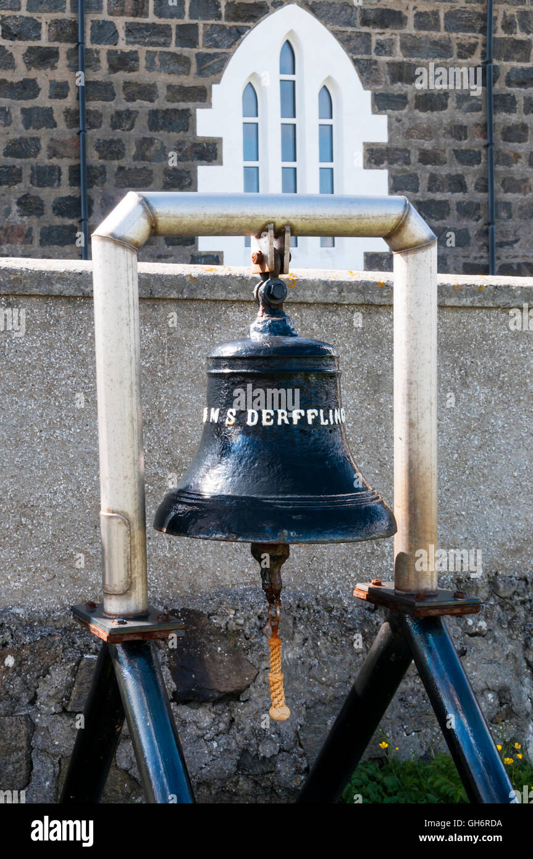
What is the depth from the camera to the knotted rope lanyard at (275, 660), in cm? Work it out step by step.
Edge pixels: (277, 602), (280, 720)
True size parallel to the image plane ≈ 29.5 cm
Apparent size = √((280 − 277)² + (720 − 602)²) = 118 px
Focal length ≈ 820 px
Depth = focal length × true size / apparent size = 820 × 29.5 / 118 = 205.0 cm
